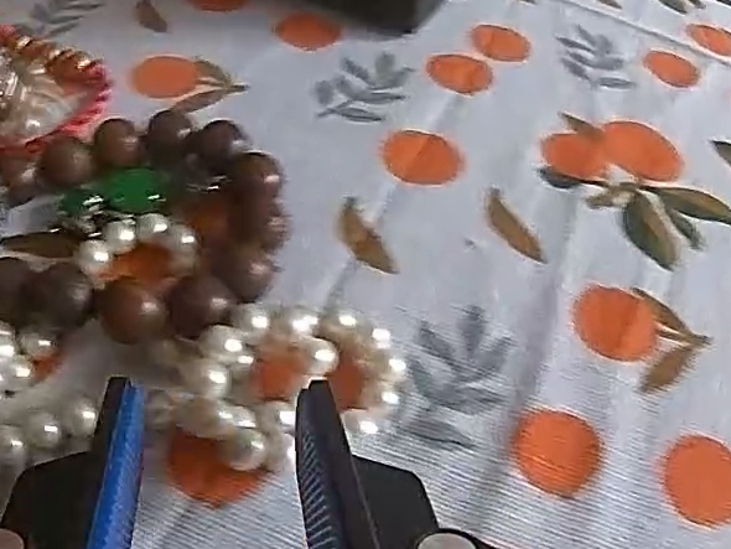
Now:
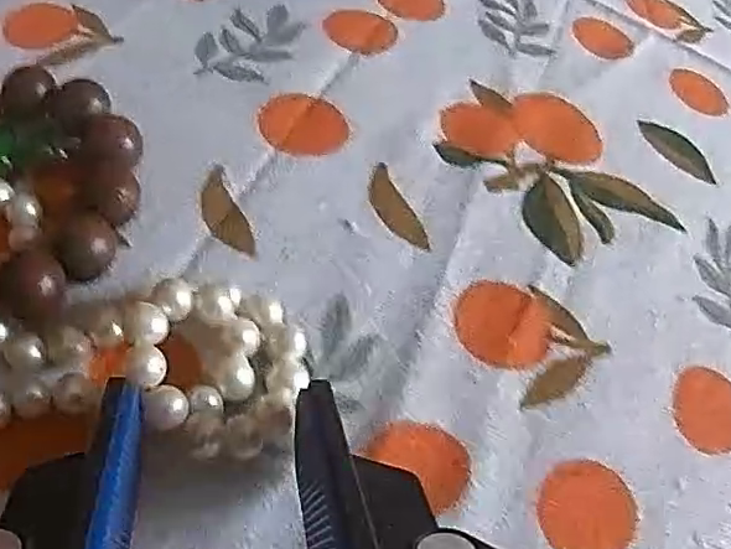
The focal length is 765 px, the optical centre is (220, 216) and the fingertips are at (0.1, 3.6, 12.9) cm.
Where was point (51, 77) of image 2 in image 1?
[190, 120]
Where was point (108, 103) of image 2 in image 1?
[248, 142]
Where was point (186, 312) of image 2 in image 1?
[320, 329]
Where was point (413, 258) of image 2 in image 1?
[531, 269]
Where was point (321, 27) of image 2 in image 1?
[425, 71]
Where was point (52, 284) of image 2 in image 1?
[223, 303]
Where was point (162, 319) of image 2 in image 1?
[309, 333]
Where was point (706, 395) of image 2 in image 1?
out of view
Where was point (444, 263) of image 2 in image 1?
[559, 272]
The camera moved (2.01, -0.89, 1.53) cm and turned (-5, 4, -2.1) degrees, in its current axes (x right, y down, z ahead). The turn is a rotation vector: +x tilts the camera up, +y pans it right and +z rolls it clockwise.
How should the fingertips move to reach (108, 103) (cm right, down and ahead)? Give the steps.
In image 1: (248, 142)
Lens distortion: small
Without the rotation = (248, 142) rotated by (5, -4, 2.1) degrees = (199, 74)
Parallax in x = 199 - 108 = 91 px
Pixels from centre = 199 - 220 = -21 px
Depth = (focal length * move right - pixels from centre * move ahead) / parallax = (765 * 2.01 - (-21) * 1.53) / 91 = (1537.65 - (-32.13)) / 91 = 1569.78 / 91 = 17.3 cm
Right of the camera = (x - centre x) * depth / focal length = (108 - 220) * 17.3 / 765 = -2.5 cm
Down from the camera = (y - centre y) * depth / focal length = (103 - 216) * 17.3 / 765 = -2.6 cm
Offset = (right, down, depth) - fingertips = (-2.5, -2.6, 17.3) - (0.1, 3.6, 12.9) = (-2.6, -6.2, 4.4) cm
Between the fingers? no
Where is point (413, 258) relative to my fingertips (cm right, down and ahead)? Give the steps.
In image 1: (531, 269)
Lens distortion: too large to triangulate
Depth ≈ 15.8 cm
Right of the camera = (x - centre x) * depth / focal length = (413 - 220) * 15.8 / 765 = 4.0 cm
Down from the camera = (y - centre y) * depth / focal length = (258 - 216) * 15.8 / 765 = 0.9 cm
Offset = (right, down, depth) - fingertips = (4.0, 0.9, 15.8) - (0.1, 3.6, 12.9) = (3.9, -2.7, 2.9) cm
Between the fingers? no
